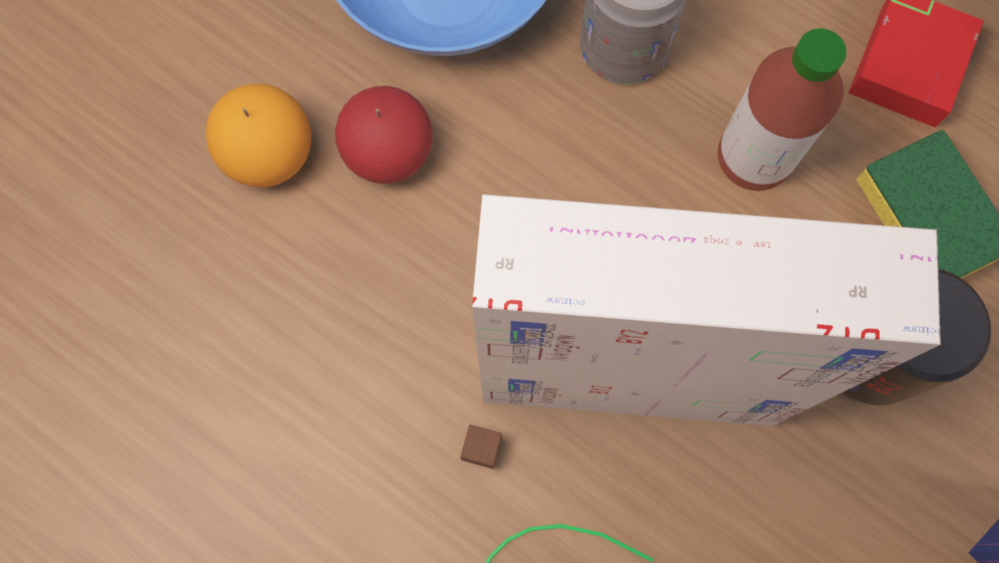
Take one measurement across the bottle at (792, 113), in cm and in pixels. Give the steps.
Actual size: about 5.7 cm
Edge pixels: (750, 82), (819, 133)
Apparent size = sqrt((819 - 750)^2 + (133 - 82)^2) = 86 px
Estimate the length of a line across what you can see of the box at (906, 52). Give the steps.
Actual size: about 7.5 cm
Edge pixels: (870, 38), (963, 75)
Apparent size = sqrt((963 - 870)^2 + (75 - 38)^2) = 100 px
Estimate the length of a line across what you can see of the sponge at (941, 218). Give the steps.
Actual size: about 10.3 cm
Edge pixels: (897, 151), (975, 270)
Apparent size = sqrt((975 - 897)^2 + (270 - 151)^2) = 142 px
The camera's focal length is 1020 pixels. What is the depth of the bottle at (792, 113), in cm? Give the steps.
Distance from the camera = focal length * actual size / apparent size = 1020 * 5.7 / 86 = 67.6 cm
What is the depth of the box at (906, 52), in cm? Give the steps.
Distance from the camera = focal length * actual size / apparent size = 1020 * 7.5 / 100 = 76.5 cm
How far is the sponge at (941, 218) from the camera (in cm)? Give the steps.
Distance from the camera = focal length * actual size / apparent size = 1020 * 10.3 / 142 = 74.0 cm
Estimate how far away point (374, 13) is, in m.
0.795
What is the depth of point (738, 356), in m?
0.511
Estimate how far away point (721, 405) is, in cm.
66.0
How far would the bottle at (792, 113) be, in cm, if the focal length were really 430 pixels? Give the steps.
Distance from the camera = focal length * actual size / apparent size = 430 * 5.7 / 86 = 28.5 cm
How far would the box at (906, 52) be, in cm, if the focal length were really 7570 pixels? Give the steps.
Distance from the camera = focal length * actual size / apparent size = 7570 * 7.5 / 100 = 567.8 cm
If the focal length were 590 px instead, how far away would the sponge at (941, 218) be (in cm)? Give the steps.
Distance from the camera = focal length * actual size / apparent size = 590 * 10.3 / 142 = 42.8 cm
